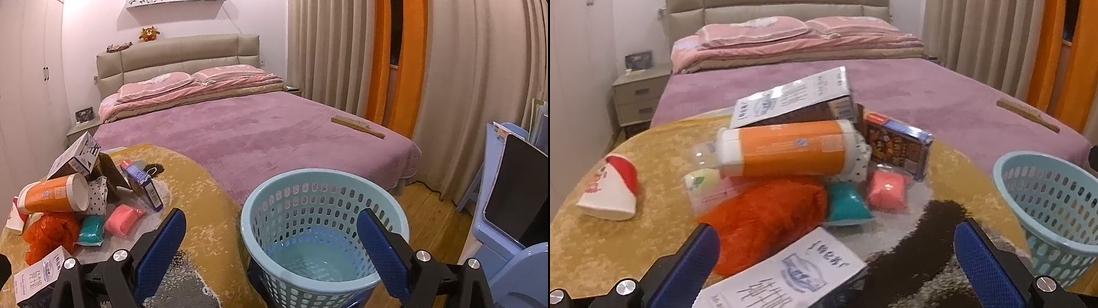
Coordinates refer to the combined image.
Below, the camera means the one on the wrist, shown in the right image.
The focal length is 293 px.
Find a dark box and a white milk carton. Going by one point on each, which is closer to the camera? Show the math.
Dark box: pixel (900, 143), depth ≈ 34.1 cm
White milk carton: pixel (775, 295), depth ≈ 17.7 cm
Depths: 17.7 < 34.1
Answer: white milk carton
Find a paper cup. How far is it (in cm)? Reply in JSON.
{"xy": [611, 184], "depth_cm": 25.2}
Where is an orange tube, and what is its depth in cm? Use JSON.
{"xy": [786, 149], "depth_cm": 23.2}
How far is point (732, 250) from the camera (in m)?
0.200
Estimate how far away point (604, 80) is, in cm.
161.3
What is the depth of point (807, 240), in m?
0.220
